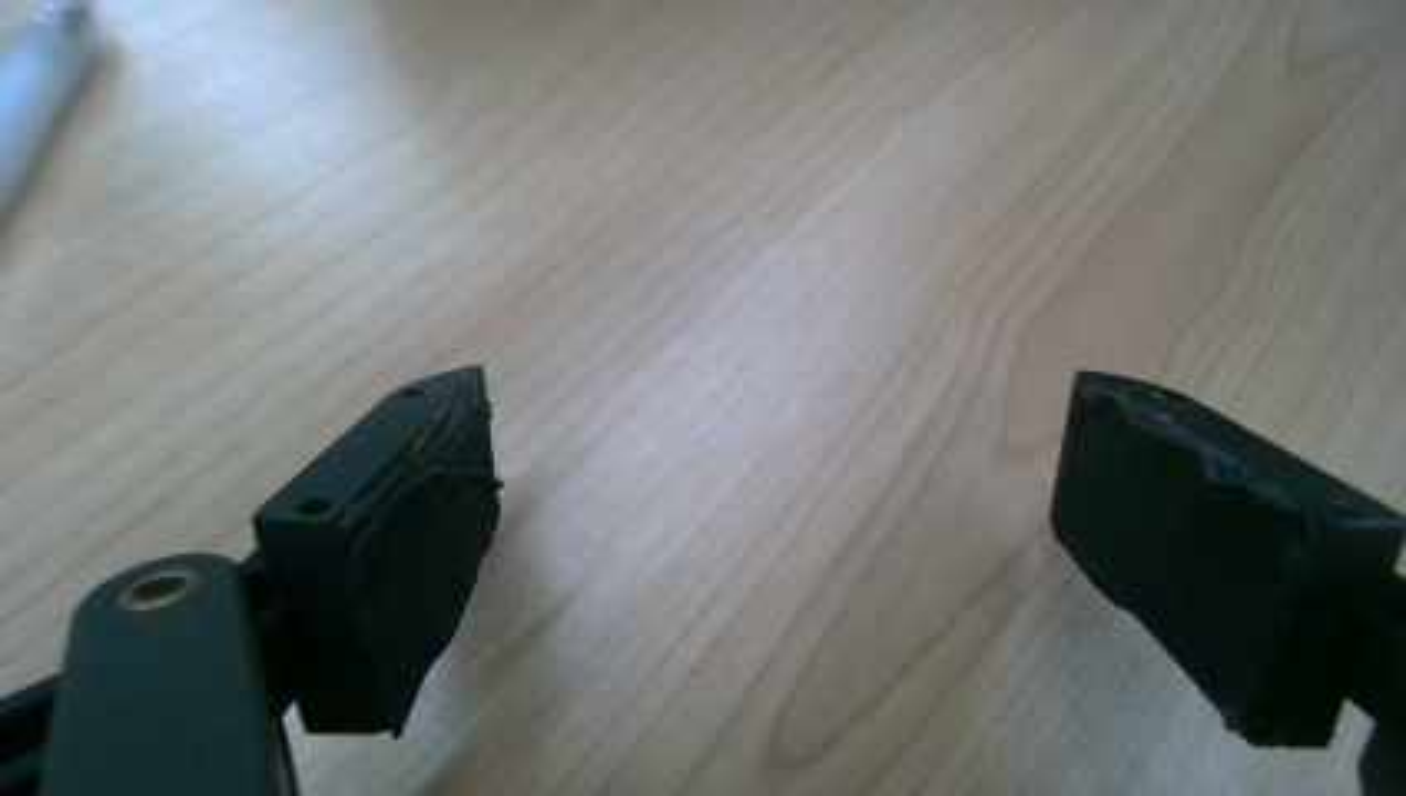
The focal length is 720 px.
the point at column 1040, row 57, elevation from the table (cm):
0.0
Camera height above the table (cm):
10.3
